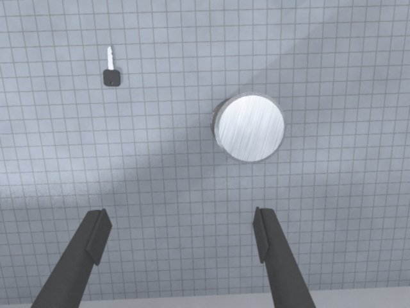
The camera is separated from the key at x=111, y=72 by 32 cm.
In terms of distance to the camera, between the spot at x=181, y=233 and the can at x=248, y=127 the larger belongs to the spot at x=181, y=233.
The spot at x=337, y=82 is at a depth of 33 cm.
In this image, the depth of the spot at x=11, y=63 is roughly 32 cm.
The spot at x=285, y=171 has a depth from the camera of 36 cm.
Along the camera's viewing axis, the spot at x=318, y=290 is 40 cm out.
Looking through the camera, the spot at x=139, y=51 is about 32 cm away.
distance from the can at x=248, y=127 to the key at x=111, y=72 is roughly 21 cm
